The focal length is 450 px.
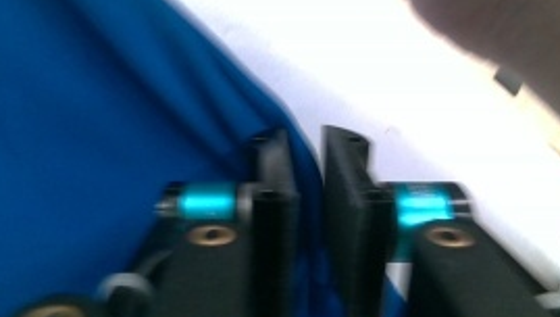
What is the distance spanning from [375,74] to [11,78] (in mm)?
163

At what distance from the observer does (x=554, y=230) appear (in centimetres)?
22.5

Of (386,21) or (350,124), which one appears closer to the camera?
(350,124)

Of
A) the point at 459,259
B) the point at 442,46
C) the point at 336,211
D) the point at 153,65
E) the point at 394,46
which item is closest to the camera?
the point at 459,259

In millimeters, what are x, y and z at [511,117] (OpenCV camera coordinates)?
(136, -24, 270)

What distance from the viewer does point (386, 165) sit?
0.638 feet

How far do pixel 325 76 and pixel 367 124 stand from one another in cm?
3.0

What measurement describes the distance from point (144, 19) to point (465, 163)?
0.160 m

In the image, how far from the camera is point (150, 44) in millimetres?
160

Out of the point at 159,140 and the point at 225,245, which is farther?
the point at 159,140

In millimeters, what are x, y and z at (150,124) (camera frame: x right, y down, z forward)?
(-47, -12, 161)

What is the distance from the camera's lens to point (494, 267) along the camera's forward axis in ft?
0.221

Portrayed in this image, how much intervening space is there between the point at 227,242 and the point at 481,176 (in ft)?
0.606

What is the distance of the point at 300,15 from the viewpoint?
23.2cm

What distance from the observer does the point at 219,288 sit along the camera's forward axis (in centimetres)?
6.1

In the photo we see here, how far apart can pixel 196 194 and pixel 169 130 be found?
0.261 ft

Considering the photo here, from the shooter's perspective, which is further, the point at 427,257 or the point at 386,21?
the point at 386,21

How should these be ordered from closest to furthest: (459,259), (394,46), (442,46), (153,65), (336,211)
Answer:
(459,259)
(336,211)
(153,65)
(394,46)
(442,46)

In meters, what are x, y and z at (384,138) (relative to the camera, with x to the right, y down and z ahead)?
(0.046, -0.009, 0.205)

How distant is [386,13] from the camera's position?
276mm

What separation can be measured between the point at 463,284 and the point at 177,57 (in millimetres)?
127

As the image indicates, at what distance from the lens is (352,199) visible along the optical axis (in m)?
0.089

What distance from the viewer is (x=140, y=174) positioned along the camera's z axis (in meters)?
0.158
